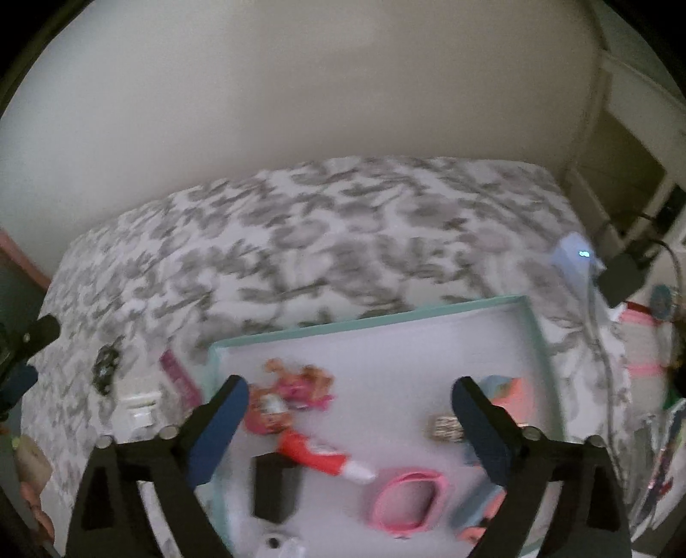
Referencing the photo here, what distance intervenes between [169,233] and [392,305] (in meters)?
0.365

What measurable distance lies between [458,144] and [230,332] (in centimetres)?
44.3

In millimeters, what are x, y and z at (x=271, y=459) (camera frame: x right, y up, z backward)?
(-55, -113, -161)

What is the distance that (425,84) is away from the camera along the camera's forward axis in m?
0.280

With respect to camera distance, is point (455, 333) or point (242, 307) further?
point (242, 307)

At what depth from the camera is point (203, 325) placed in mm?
253

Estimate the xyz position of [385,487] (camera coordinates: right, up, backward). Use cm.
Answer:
(2.8, -13.8, -16.1)

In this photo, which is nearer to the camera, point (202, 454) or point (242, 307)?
point (202, 454)

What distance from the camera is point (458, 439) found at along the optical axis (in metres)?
0.168

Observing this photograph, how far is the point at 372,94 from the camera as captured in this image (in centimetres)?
30.4

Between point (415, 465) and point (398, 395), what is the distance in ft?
0.203

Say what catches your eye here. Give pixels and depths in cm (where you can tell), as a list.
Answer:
- pink band (407,498)
- pink doll toy (303,390): 19.3 cm
- black block (275,489): 14.5 cm
- red tube (317,455): 16.9 cm
- white adapter (575,258)

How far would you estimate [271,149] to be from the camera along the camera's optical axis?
386mm

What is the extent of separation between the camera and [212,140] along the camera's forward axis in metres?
0.357

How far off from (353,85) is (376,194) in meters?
0.186

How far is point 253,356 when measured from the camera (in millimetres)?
231

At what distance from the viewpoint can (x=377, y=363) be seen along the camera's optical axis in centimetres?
21.8
